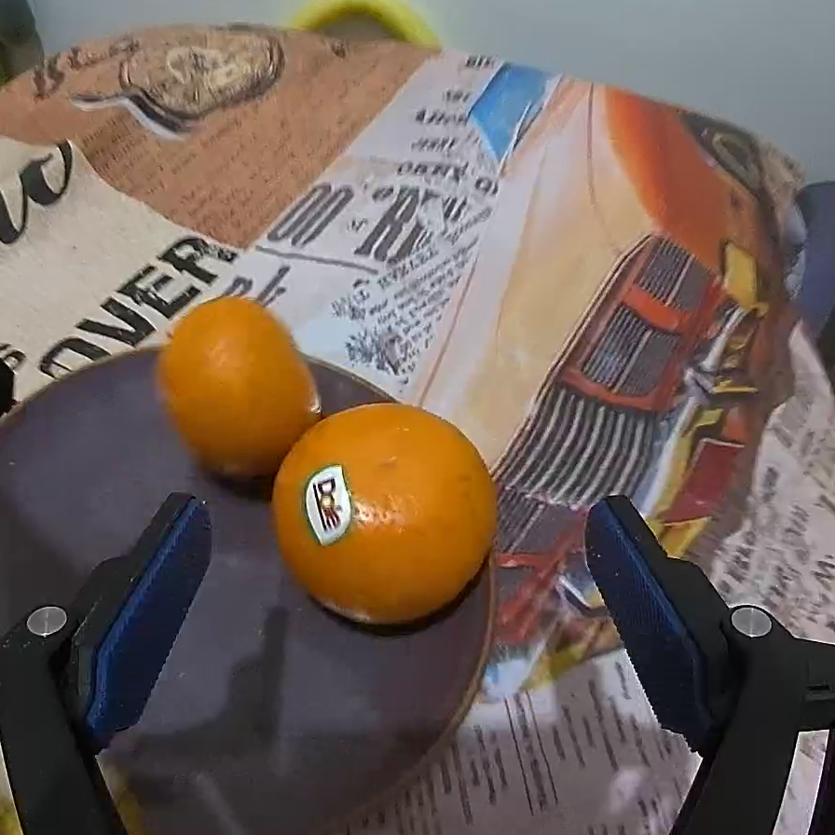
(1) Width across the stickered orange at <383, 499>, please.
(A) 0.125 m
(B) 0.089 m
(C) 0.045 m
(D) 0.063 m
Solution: (D) 0.063 m
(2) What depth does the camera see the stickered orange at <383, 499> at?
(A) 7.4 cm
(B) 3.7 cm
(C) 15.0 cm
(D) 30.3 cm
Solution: (C) 15.0 cm
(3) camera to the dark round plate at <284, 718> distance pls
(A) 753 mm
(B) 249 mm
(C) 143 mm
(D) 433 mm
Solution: (C) 143 mm
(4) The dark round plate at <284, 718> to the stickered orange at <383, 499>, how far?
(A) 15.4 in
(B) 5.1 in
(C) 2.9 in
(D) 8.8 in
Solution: (C) 2.9 in
